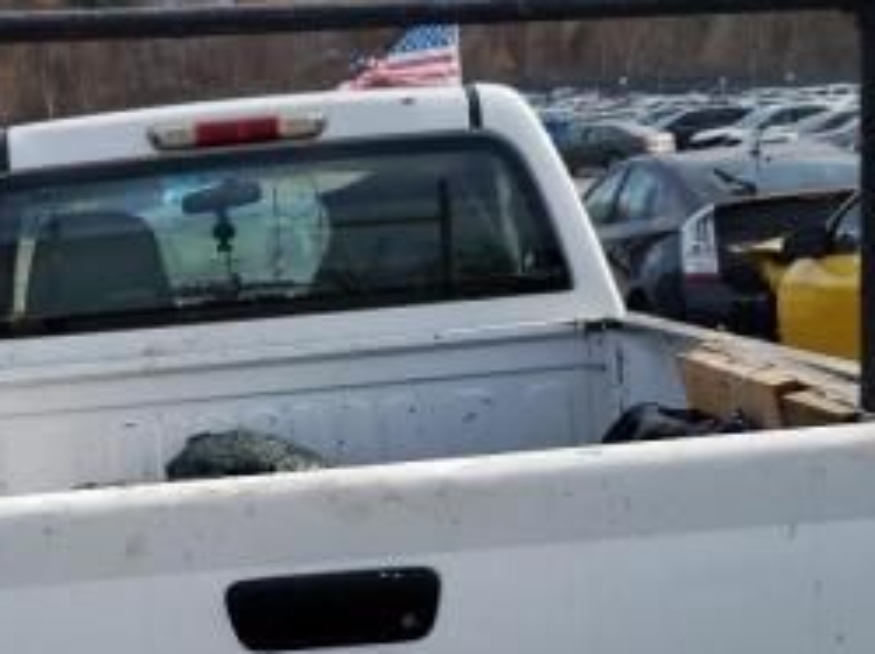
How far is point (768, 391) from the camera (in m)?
3.598
